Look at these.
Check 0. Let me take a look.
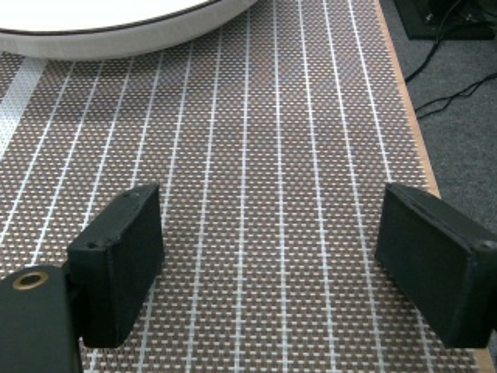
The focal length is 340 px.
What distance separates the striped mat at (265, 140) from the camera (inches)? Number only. 5.0
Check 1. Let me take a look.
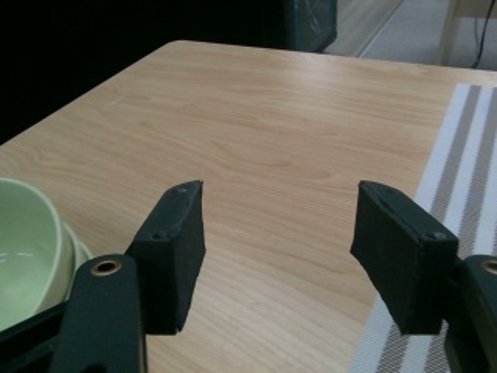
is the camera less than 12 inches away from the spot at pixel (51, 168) no
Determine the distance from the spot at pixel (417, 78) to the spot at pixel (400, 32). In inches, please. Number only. 75.1
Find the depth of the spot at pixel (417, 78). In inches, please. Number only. 16.4
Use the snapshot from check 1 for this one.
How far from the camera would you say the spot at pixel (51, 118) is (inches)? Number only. 19.3
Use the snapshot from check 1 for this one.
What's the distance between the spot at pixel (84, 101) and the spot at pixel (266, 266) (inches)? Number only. 16.2
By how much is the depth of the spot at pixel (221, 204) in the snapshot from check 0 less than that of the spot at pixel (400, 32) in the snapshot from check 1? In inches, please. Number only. 74.6
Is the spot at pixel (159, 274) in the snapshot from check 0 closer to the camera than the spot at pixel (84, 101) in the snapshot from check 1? yes
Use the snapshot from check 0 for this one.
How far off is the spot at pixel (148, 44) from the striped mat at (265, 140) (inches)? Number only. 2.2
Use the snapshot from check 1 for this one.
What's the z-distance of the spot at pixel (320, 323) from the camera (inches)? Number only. 8.6
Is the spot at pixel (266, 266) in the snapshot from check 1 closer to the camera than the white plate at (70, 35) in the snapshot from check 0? no
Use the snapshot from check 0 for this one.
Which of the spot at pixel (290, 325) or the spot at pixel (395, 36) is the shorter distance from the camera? spot at pixel (290, 325)
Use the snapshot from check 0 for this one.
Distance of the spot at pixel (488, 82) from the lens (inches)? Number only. 42.7
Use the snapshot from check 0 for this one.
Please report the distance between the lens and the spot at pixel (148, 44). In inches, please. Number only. 4.8
